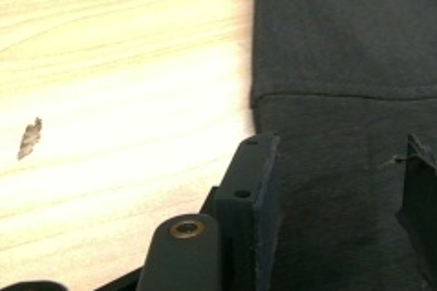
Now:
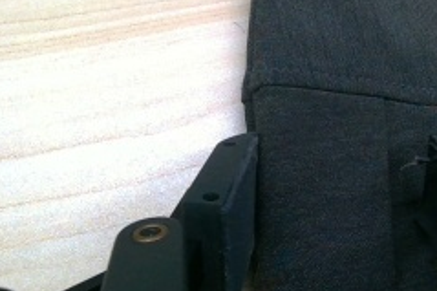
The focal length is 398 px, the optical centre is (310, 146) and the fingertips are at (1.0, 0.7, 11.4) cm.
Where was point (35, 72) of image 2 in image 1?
[85, 93]
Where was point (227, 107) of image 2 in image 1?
[238, 112]
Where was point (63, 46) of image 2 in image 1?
[104, 71]
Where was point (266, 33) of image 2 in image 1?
[266, 52]
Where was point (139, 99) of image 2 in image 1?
[169, 110]
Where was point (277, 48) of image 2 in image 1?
[275, 63]
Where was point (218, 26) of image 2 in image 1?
[227, 47]
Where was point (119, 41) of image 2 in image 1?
[149, 64]
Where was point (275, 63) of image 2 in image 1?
[274, 75]
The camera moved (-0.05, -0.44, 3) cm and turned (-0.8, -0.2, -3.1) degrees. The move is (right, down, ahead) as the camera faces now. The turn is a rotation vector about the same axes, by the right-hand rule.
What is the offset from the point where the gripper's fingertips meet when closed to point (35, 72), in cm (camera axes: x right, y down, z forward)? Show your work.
In image 1: (85, 93)
Lens distortion: small
Corrected for the turn = (85, 93) rotated by (0.8, 0.2, 3.1) degrees = (90, 75)
Parallax in x = 90 - 35 = 55 px
Pixels from centre = 90 - 310 = -220 px
Depth = (focal length · move right - pixels from centre · move ahead) / parallax = (398 · (-0.05) - (-220) · 3) / 55 = (-19.9 - (-660)) / 55 = 640.1 / 55 = 11.6 cm
Right of the camera = (x - centre x) · depth / focal length = (35 - 310) · 11.6 / 398 = -8.0 cm
Down from the camera = (y - centre y) · depth / focal length = (72 - 146) · 11.6 / 398 = -2.2 cm
Offset = (right, down, depth) - fingertips = (-8.0, -2.2, 11.6) - (1.0, 0.7, 11.4) = (-9.0, -2.9, 0.2) cm
Between the fingers? no
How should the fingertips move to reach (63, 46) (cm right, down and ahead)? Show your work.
In image 1: (104, 71)
Lens distortion: small
Corrected for the turn = (104, 71) rotated by (0.8, 0.2, 3.1) degrees = (110, 54)
Parallax in x = 110 - 63 = 47 px
Pixels from centre = 110 - 310 = -200 px
Depth = (focal length · move right - pixels from centre · move ahead) / parallax = (398 · (-0.05) - (-200) · 3) / 47 = (-19.9 - (-600)) / 47 = 580.1 / 47 = 12.3 cm
Right of the camera = (x - centre x) · depth / focal length = (63 - 310) · 12.3 / 398 = -7.6 cm
Down from the camera = (y - centre y) · depth / focal length = (46 - 146) · 12.3 / 398 = -3.1 cm
Offset = (right, down, depth) - fingertips = (-7.6, -3.1, 12.3) - (1.0, 0.7, 11.4) = (-8.6, -3.8, 0.9) cm
Between the fingers? no
